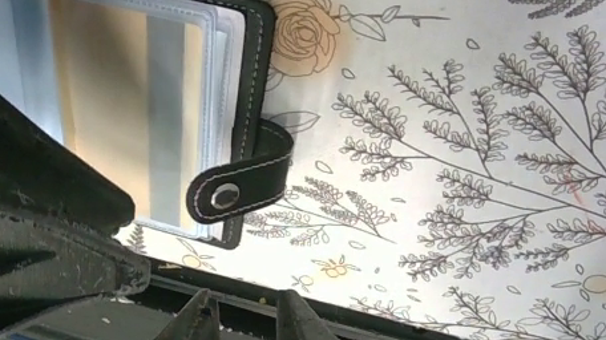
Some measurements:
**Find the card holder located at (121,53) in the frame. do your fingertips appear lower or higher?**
Lower

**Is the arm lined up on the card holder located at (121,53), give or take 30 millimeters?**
No

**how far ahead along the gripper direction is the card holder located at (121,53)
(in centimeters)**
8.6 centimeters

